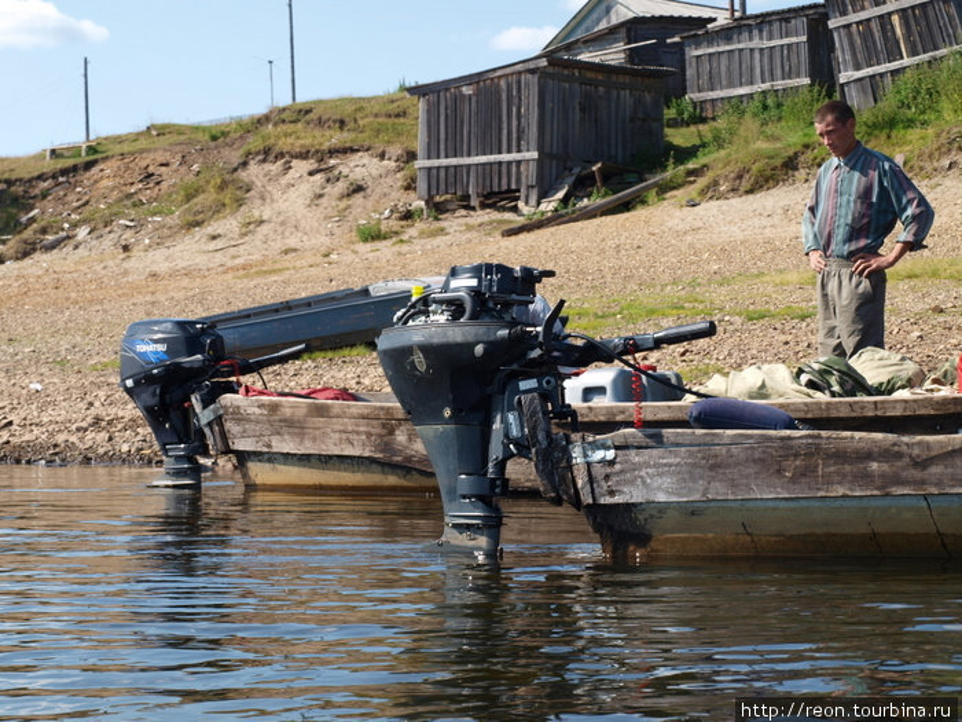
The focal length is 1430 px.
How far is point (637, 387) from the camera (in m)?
7.03
